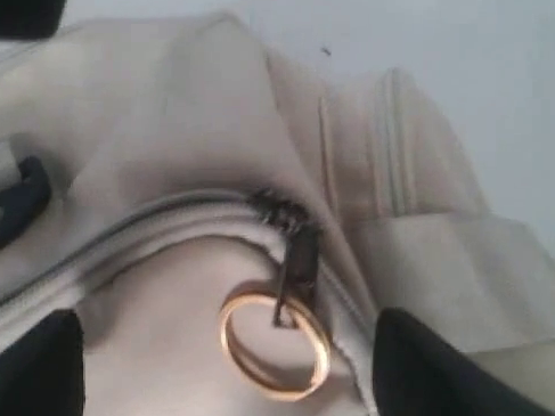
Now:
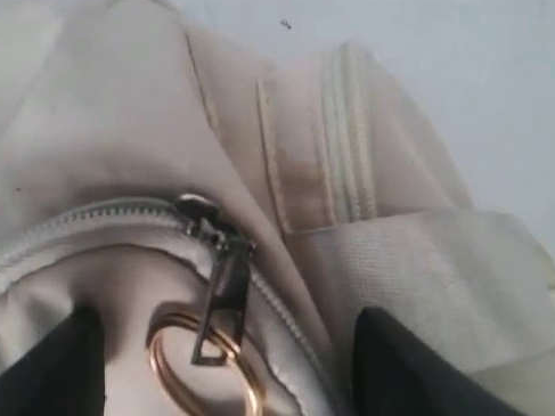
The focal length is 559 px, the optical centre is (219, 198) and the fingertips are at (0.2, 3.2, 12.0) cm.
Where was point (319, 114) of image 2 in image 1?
[373, 127]
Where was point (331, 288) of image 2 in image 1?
[376, 273]
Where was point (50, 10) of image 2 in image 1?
[157, 34]
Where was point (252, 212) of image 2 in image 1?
[318, 203]
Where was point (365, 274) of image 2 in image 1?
[404, 262]
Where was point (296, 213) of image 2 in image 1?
[349, 208]
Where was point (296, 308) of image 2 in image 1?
[353, 285]
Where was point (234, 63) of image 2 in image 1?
[300, 83]
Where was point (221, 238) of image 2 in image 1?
[293, 223]
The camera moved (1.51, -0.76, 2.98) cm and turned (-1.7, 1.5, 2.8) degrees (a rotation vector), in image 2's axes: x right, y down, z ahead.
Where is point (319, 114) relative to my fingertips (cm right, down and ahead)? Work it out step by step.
In image 1: (373, 127)
Lens distortion: small
Corrected for the turn = (373, 127) rotated by (1.7, -1.5, -2.8) degrees = (354, 104)
Shift in x = 354 − 319 = 35 px
Pixels from centre = 354 − 219 = 135 px
Depth = (focal length × move right − pixels from centre × move ahead) ÷ shift = (559 × 1.51 − 135 × 2.98) ÷ 35 = (844.09 − 402.3) ÷ 35 = 441.79 ÷ 35 = 12.6 cm
Right of the camera = (x − centre x) × depth ÷ focal length = (319 − 219) × 12.6 ÷ 559 = 2.3 cm
Down from the camera = (y − centre y) × depth ÷ focal length = (114 − 198) × 12.6 ÷ 559 = -1.9 cm
From the fingertips = (right, down, depth) − fingertips = (2.3, -1.9, 12.6) − (0.2, 3.2, 12.0) = (2.1, -5.1, 0.6) cm
Between the fingers? no
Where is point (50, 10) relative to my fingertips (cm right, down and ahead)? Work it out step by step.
In image 1: (157, 34)
Lens distortion: small
Corrected for the turn = (157, 34) rotated by (1.7, -1.5, -2.8) degrees = (133, 19)
Shift in x = 133 − 50 = 83 px
Pixels from centre = 133 − 219 = -86 px
Depth = (focal length × move right − pixels from centre × move ahead) ÷ shift = (559 × 1.51 − (-86) × 2.98) ÷ 83 = (844.09 − (-256.28)) ÷ 83 = 1100.37 ÷ 83 = 13.3 cm
Right of the camera = (x − centre x) × depth ÷ focal length = (50 − 219) × 13.3 ÷ 559 = -4.0 cm
Down from the camera = (y − centre y) × depth ÷ focal length = (10 − 198) × 13.3 ÷ 559 = -4.5 cm
From the fingertips = (right, down, depth) − fingertips = (-4.0, -4.5, 13.3) − (0.2, 3.2, 12.0) = (-4.2, -7.7, 1.3) cm
Between the fingers? no
